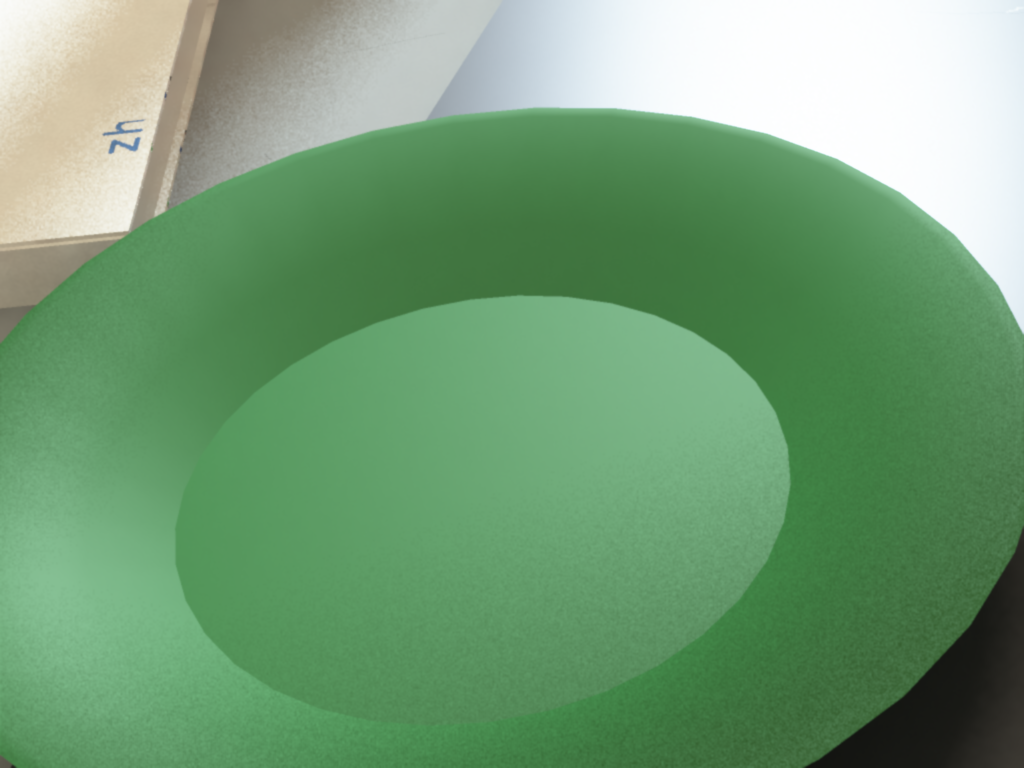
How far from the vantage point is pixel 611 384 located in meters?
0.370

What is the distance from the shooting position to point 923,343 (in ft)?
1.151

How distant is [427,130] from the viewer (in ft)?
1.351

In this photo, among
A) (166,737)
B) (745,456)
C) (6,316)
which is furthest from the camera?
(6,316)

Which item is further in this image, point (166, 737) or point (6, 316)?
point (6, 316)

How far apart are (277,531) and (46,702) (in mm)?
53

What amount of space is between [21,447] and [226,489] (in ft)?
0.114

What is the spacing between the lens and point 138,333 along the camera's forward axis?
385mm

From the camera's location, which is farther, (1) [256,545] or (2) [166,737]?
(1) [256,545]

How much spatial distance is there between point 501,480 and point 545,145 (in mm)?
80

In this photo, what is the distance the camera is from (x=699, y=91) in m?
0.444

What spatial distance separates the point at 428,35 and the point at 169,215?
10.0 cm

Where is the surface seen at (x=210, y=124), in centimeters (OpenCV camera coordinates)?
(-6.4, -5.5, 46.3)

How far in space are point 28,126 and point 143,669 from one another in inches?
6.24

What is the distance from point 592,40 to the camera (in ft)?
1.524

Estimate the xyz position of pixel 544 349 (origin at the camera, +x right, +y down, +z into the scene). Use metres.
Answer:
(0.006, -0.006, 0.380)

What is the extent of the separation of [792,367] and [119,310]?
4.73 inches

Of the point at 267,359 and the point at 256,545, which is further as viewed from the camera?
the point at 267,359

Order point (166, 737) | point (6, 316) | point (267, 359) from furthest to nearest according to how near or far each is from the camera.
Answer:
point (6, 316), point (267, 359), point (166, 737)

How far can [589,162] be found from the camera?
15.85 inches

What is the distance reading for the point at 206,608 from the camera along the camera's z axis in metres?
0.342

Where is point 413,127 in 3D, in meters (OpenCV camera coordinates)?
(-0.019, -0.049, 0.413)

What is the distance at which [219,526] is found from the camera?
0.357m
